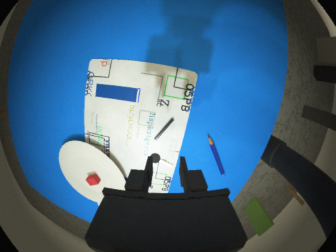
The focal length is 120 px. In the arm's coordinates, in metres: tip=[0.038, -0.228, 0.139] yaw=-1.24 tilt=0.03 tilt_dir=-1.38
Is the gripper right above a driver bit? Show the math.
Driver bit: at (164, 129)
Where the gripper would land: (164, 131)
Gap right in the image ≈ -0.001 m
Gap up in the image ≈ 0.006 m
Image right, in the arm's axes = (cos(yaw), sin(yaw)) = (cos(-1.24), sin(-1.24)) = (0.325, -0.946)
Image up, in the arm's axes = (-sin(yaw), cos(yaw)) = (0.946, 0.325)
Move = gap right × image right + gap up × image up = -0.001 × (0.325, -0.946) + 0.006 × (0.946, 0.325) = (0.005, 0.003) m
Target = tip + move = (0.038, -0.228) + (0.005, 0.003) = (0.043, -0.225) m
Distance to move = √(0.005² + 0.003²) = 0.006 m
Lined up (within 0.02 m)? 0.006 < 0.02, so yes
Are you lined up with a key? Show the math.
Key: at (158, 159)
Where the gripper would land: (164, 131)
Gap right in the image ≈ -0.014 m
Gap up in the image ≈ -0.062 m
Image right, in the arm's axes = (cos(yaw), sin(yaw)) = (cos(-1.24), sin(-1.24)) = (0.325, -0.946)
Image up, in the arm's axes = (-sin(yaw), cos(yaw)) = (0.946, 0.325)
Move = gap right × image right + gap up × image up = -0.014 × (0.325, -0.946) + (-0.062) × (0.946, 0.325) = (-0.063, -0.007) m
Target = tip + move = (0.038, -0.228) + (-0.063, -0.007) = (-0.025, -0.235) m
Distance to move = √((-0.063)² + (-0.007)²) = 0.063 m
Lined up (within 0.02 m)? 0.063 ≥ 0.02, so no
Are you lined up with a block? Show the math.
Block: at (93, 180)
Where the gripper would land: (164, 131)
Gap right in the image ≈ -0.179 m
Gap up in the image ≈ -0.123 m
Image right, in the arm's axes = (cos(yaw), sin(yaw)) = (cos(-1.24), sin(-1.24)) = (0.325, -0.946)
Image up, in the arm's axes = (-sin(yaw), cos(yaw)) = (0.946, 0.325)
Move = gap right × image right + gap up × image up = -0.179 × (0.325, -0.946) + (-0.123) × (0.946, 0.325) = (-0.175, 0.129) m
Target = tip + move = (0.038, -0.228) + (-0.175, 0.129) = (-0.137, -0.099) m
Distance to move = √((-0.175)² + 0.129²) = 0.217 m
Lined up (within 0.02 m)? 0.217 ≥ 0.02, so no
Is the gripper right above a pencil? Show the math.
Pencil: at (216, 157)
Where the gripper would land: (164, 131)
Gap right in the image ≈ 0.113 m
Gap up in the image ≈ -0.060 m
Image right, in the arm's axes = (cos(yaw), sin(yaw)) = (cos(-1.24), sin(-1.24)) = (0.325, -0.946)
Image up, in the arm's axes = (-sin(yaw), cos(yaw)) = (0.946, 0.325)
Move = gap right × image right + gap up × image up = 0.113 × (0.325, -0.946) + (-0.060) × (0.946, 0.325) = (-0.020, -0.126) m
Target = tip + move = (0.038, -0.228) + (-0.020, -0.126) = (0.018, -0.354) m
Distance to move = √((-0.020)² + (-0.126)²) = 0.128 m
Lined up (within 0.02 m)? 0.128 ≥ 0.02, so no
